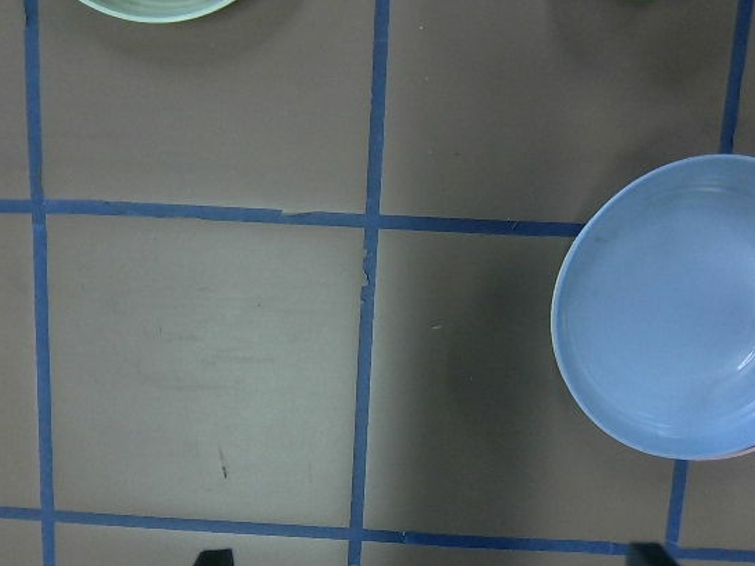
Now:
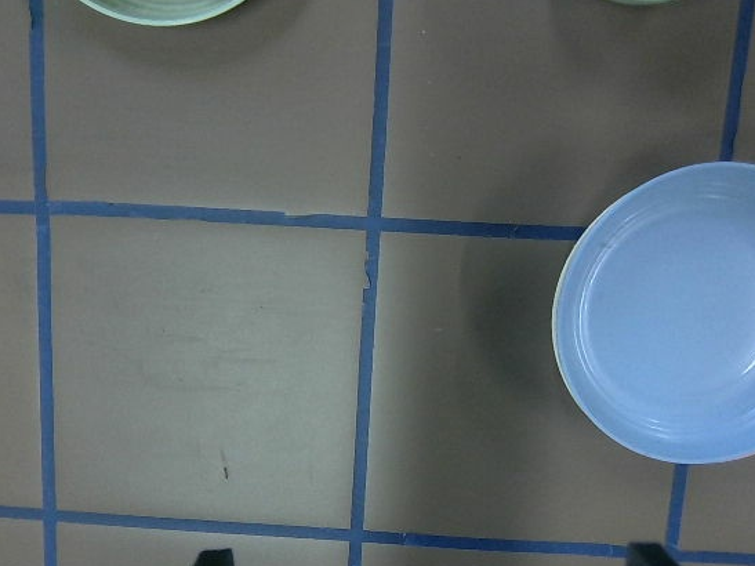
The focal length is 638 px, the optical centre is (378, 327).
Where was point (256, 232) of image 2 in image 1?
[253, 230]
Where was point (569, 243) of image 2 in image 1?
[568, 240]
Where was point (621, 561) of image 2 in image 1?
[621, 559]
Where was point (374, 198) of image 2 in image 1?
[372, 195]
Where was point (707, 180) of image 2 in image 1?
[705, 175]
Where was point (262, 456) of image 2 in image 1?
[261, 455]
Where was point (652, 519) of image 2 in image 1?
[651, 516]
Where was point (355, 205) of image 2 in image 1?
[353, 202]
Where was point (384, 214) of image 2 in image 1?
[382, 211]
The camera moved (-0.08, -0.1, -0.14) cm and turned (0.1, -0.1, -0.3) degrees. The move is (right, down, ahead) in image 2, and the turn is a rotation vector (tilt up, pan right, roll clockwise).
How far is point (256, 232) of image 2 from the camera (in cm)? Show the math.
Match in image 1: (253, 230)
Lens distortion: small
Corrected for the turn = (253, 230) rotated by (-0.1, 0.1, 0.3) degrees = (255, 231)
Parallax in x = 255 - 256 = -1 px, too small to triangulate
Depth ≈ 46.3 cm
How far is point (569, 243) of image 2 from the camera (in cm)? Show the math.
Match in image 1: (568, 240)
Lens distortion: small
Corrected for the turn = (568, 240) rotated by (-0.1, 0.1, 0.3) degrees = (570, 242)
Parallax in x = 570 - 569 = 1 px, too small to triangulate
Depth ≈ 45.7 cm
